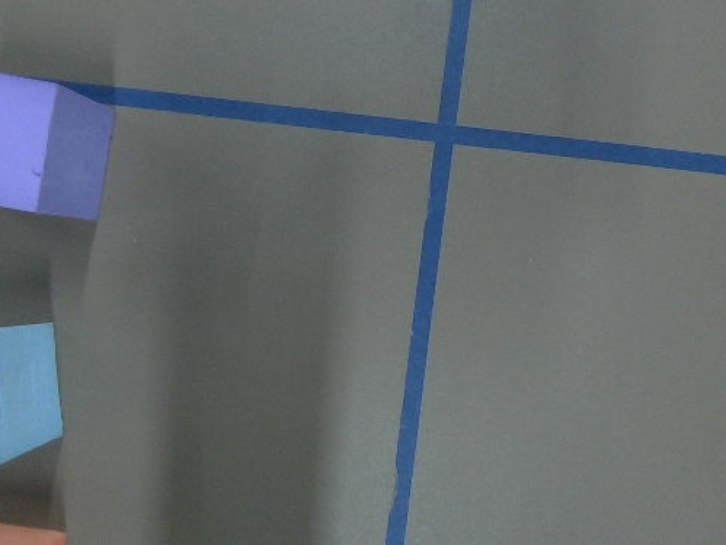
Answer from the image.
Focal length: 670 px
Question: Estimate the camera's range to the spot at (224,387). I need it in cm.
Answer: 36.7

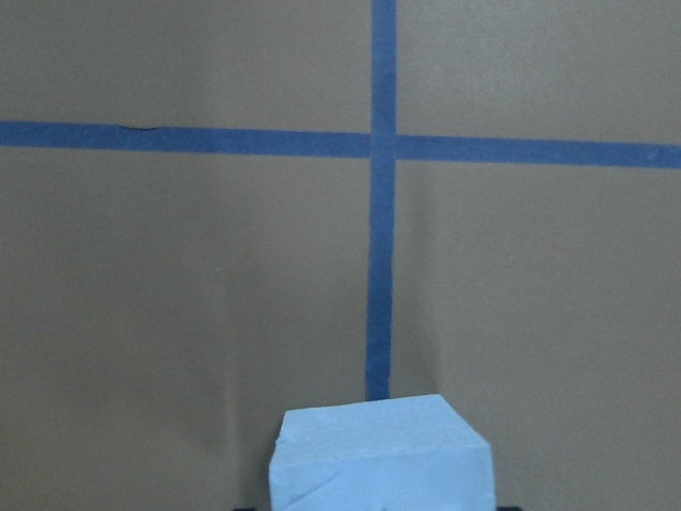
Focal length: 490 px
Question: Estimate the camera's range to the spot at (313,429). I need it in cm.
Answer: 15.6

